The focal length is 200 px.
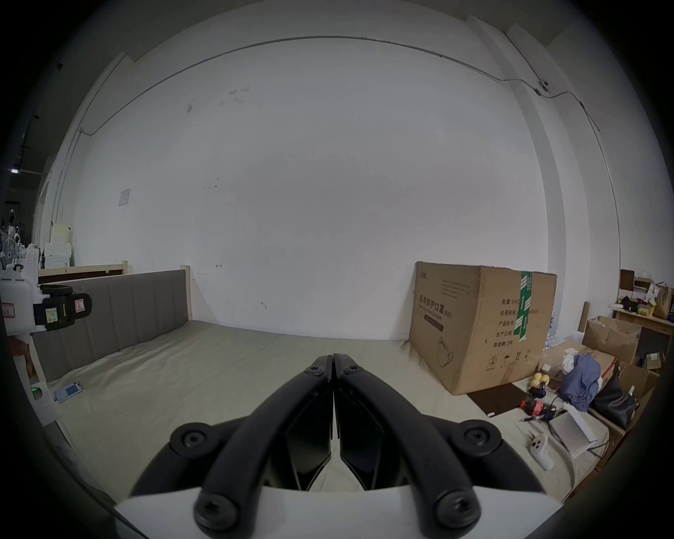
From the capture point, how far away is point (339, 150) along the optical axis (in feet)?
3.677

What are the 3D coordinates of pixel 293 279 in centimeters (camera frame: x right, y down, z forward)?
(-26.2, 5.4, 117.1)

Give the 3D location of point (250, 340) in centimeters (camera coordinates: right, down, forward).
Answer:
(-48.4, 39.5, 100.3)

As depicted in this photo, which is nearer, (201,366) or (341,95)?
(201,366)

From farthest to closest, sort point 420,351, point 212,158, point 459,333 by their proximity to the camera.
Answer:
point 212,158
point 420,351
point 459,333

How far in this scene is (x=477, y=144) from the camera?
1.087 meters

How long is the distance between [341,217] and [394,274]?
0.467 meters

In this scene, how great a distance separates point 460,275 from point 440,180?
2.556 ft

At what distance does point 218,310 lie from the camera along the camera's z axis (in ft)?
3.884

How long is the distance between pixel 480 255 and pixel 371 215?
82.3 centimetres

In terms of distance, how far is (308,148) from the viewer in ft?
3.680

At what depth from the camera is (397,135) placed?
110.7 centimetres

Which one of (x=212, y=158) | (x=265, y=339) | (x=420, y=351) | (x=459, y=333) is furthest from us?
(x=212, y=158)

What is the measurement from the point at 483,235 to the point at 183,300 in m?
2.115

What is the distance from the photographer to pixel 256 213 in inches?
45.26

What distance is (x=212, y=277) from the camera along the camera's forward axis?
1.173 metres

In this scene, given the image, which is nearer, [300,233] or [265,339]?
[265,339]

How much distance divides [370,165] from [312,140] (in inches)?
16.39

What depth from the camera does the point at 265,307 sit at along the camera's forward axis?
118.0 cm

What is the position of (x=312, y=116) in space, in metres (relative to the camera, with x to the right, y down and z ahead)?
(-0.170, -1.060, 1.105)

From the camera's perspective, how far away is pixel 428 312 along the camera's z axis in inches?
36.91

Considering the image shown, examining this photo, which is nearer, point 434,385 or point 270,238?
point 434,385

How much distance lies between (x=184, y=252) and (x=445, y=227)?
1.802m
